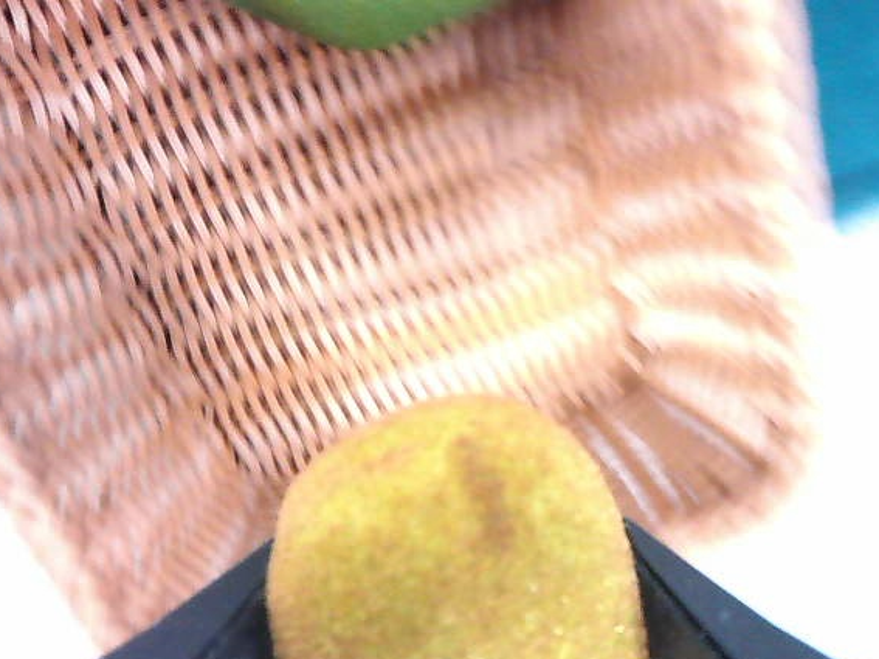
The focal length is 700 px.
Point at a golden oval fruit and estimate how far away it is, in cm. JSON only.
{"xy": [455, 576], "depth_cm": 8.3}
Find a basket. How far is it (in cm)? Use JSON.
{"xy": [344, 296], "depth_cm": 20.5}
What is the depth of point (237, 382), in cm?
21.2
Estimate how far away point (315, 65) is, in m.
0.185
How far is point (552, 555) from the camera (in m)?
0.086
